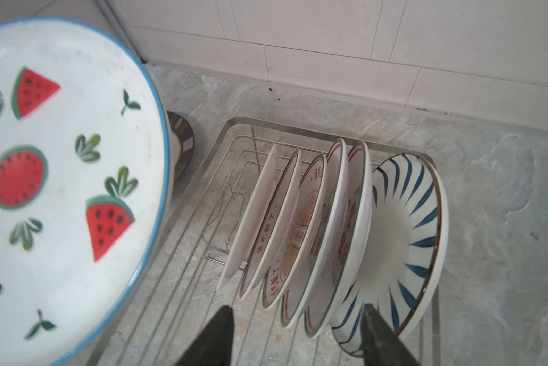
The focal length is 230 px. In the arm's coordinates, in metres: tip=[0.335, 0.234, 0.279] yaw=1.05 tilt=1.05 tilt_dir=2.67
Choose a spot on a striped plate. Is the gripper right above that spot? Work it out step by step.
Striped plate: pixel (394, 284)
Going straight down, the gripper lands at: (311, 338)
Error right in the image ~ 0.080 m
Error up in the image ~ 0.034 m
Image right, in the arm's axes = (cos(yaw), sin(yaw)) = (cos(1.05), sin(1.05)) = (0.498, 0.867)
Image up, in the arm's axes = (-sin(yaw), cos(yaw)) = (-0.867, 0.498)
Move = error right * image right + error up * image up = 0.080 * (0.498, 0.867) + 0.034 * (-0.867, 0.498) = (0.010, 0.086) m
Target = tip + move = (0.335, 0.234) + (0.010, 0.086) = (0.345, 0.320) m
Distance to move = sqrt(0.010**2 + 0.086**2) = 0.087 m
Lined up (within 0.02 m)? 0.087 >= 0.02, so no
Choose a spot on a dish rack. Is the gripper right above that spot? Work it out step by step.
Dish rack: pixel (174, 301)
Going straight down, the gripper lands at: (311, 338)
Error right in the image ~ -0.204 m
Error up in the image ~ 0.043 m
Image right, in the arm's axes = (cos(yaw), sin(yaw)) = (cos(1.05), sin(1.05)) = (0.498, 0.867)
Image up, in the arm's axes = (-sin(yaw), cos(yaw)) = (-0.867, 0.498)
Move = error right * image right + error up * image up = -0.204 * (0.498, 0.867) + 0.043 * (-0.867, 0.498) = (-0.139, -0.155) m
Target = tip + move = (0.335, 0.234) + (-0.139, -0.155) = (0.196, 0.079) m
Distance to move = sqrt((-0.139)**2 + (-0.155)**2) = 0.208 m
Lined up (within 0.02 m)? 0.208 >= 0.02, so no
